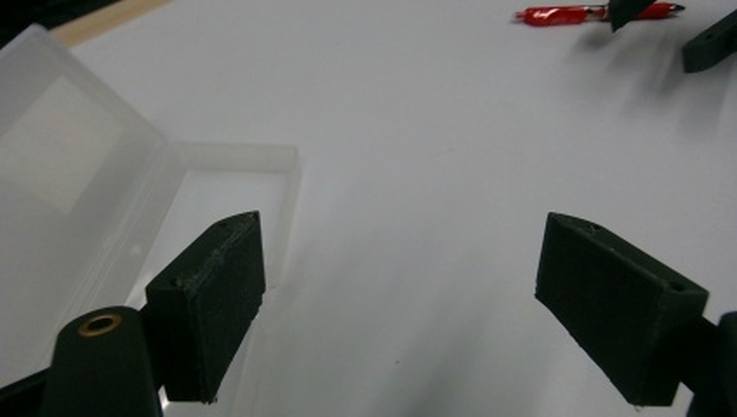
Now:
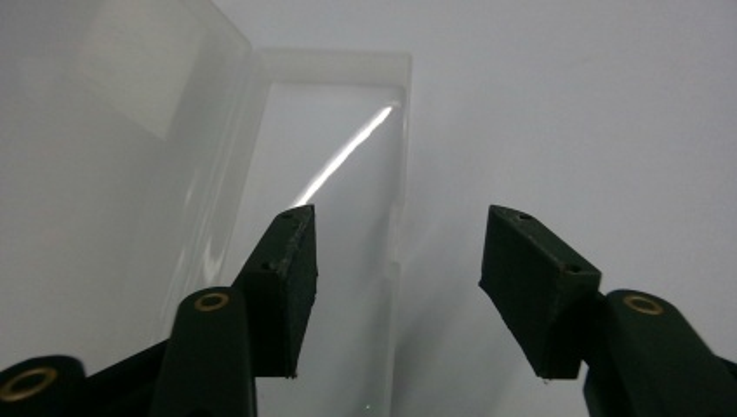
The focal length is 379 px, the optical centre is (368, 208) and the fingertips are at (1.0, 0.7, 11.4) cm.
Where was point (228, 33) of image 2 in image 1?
[148, 130]
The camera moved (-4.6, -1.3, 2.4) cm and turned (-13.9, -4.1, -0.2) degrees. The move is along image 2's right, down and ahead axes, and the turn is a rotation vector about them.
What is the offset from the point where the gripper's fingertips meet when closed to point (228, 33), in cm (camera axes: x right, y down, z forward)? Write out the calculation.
In image 1: (148, 130)
Lens distortion: small
With the camera's turn undone = (148, 130) rotated by (13.9, 4.1, 0.2) degrees = (167, 32)
Parallax in x = 167 - 228 = -61 px
Pixels from centre = 167 - 368 = -201 px
Depth = (focal length × move right - pixels from centre × move ahead) / parallax = (379 × (-4.6) - (-201) × 2.4) / (-61) = (-1743.4 - (-482.4)) / (-61) = -1261 / (-61) = 20.7 cm
Right of the camera ≈ -7.7 cm
Down from the camera ≈ -9.7 cm
From the fingertips = (right, down, depth) - fingertips = (-7.7, -9.7, 20.7) - (1.0, 0.7, 11.4) = (-8.7, -10.4, 9.3) cm
Would the fingertips close on that exact spot? no
